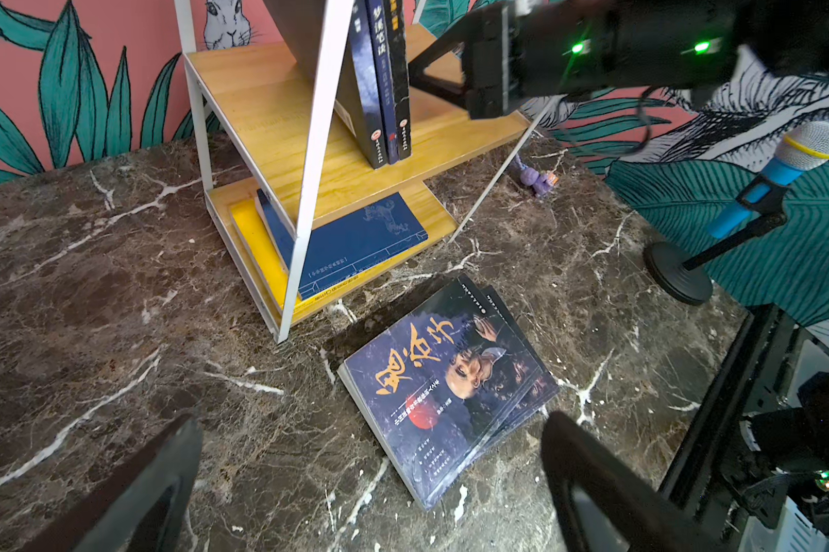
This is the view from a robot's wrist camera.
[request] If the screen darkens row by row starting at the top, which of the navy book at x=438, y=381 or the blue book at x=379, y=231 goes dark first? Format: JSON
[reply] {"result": "the blue book"}
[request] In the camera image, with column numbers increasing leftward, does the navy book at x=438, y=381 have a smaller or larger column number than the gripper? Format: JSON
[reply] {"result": "smaller"}
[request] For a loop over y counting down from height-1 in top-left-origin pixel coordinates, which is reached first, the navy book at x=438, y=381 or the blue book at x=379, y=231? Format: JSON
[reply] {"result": "the navy book"}
